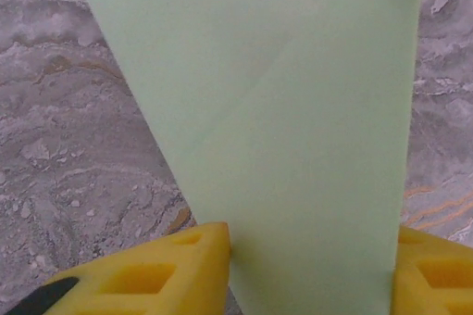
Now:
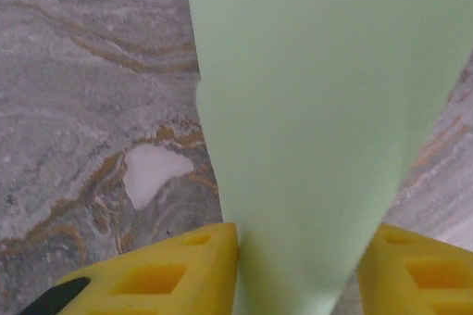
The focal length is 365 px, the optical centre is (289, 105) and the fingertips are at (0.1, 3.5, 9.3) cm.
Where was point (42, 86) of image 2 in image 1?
[116, 143]
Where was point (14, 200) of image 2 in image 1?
[100, 250]
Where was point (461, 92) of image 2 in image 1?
out of view
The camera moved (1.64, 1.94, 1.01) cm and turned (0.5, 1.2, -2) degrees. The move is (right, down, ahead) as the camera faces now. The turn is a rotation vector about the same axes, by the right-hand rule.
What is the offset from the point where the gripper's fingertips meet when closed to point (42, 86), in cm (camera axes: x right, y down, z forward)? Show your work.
Match in image 1: (116, 143)
Lens distortion: small
Without the rotation = (116, 143) rotated by (-0.5, -1.2, 2) degrees = (105, 140)
Shift in x = 105 − 42 = 63 px
Pixels from centre = 105 − 289 = -184 px
Depth = (focal length × move right − pixels from centre × move ahead) ÷ shift = (365 × 1.64 − (-184) × 1.01) ÷ 63 = (598.6 − (-185.84)) ÷ 63 = 784.44 ÷ 63 = 12.5 cm
Right of the camera = (x − centre x) × depth ÷ focal length = (42 − 289) × 12.5 ÷ 365 = -8.5 cm
Down from the camera = (y − centre y) × depth ÷ focal length = (86 − 105) × 12.5 ÷ 365 = -0.7 cm
From the fingertips = (right, down, depth) − fingertips = (-8.5, -0.7, 12.5) − (0.1, 3.5, 9.3) = (-8.6, -4.2, 3.2) cm
Between the fingers? no
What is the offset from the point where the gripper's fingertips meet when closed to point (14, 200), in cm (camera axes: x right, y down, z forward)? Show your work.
Match in image 1: (100, 250)
Lens distortion: small
Without the rotation = (100, 250) rotated by (-0.5, -1.2, 2) degrees = (84, 248)
Shift in x = 84 − 14 = 70 px
Pixels from centre = 84 − 289 = -205 px
Depth = (focal length × move right − pixels from centre × move ahead) ÷ shift = (365 × 1.64 − (-205) × 1.01) ÷ 70 = (598.6 − (-207.05)) ÷ 70 = 805.65 ÷ 70 = 11.5 cm
Right of the camera ≈ -8.8 cm
Down from the camera ≈ 3.1 cm
From the fingertips = (right, down, depth) − fingertips = (-8.8, 3.1, 11.5) − (0.1, 3.5, 9.3) = (-8.9, -0.4, 2.2) cm
Between the fingers? no
